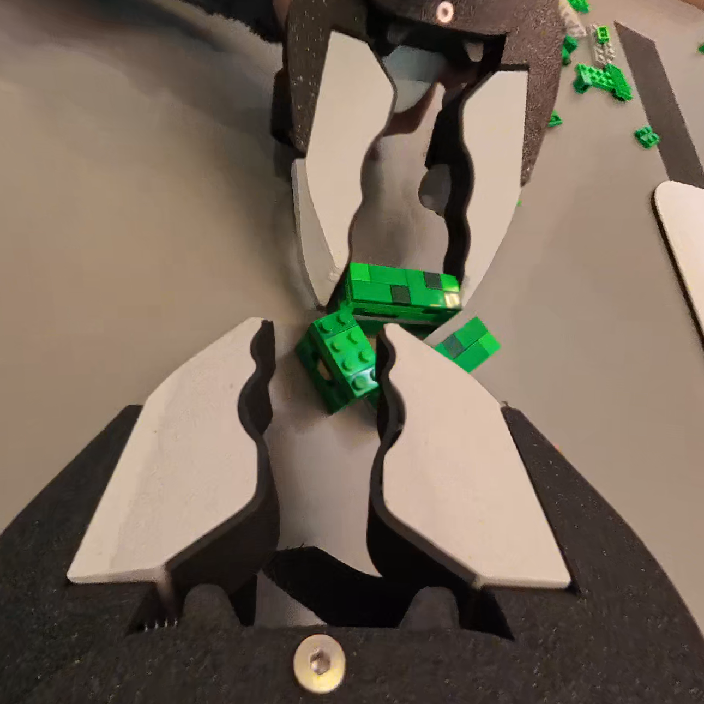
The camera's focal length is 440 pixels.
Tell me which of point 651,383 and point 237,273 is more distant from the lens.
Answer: point 651,383
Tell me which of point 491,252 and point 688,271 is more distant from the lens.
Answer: point 688,271
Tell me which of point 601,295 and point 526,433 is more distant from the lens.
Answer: point 601,295
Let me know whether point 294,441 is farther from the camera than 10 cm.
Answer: Yep
